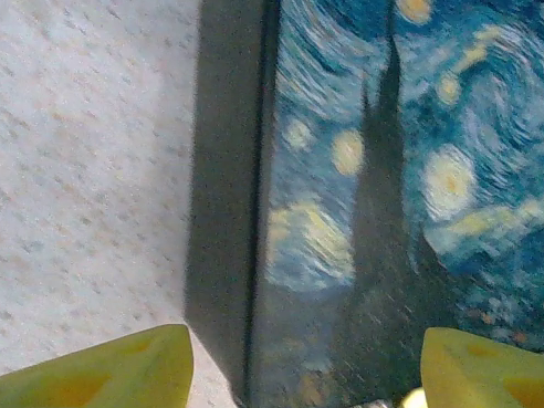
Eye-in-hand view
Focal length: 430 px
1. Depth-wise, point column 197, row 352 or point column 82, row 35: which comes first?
point column 82, row 35
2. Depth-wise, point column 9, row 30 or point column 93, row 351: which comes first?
point column 93, row 351
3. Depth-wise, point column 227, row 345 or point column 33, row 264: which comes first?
point column 227, row 345
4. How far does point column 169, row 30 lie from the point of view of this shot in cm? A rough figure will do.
20
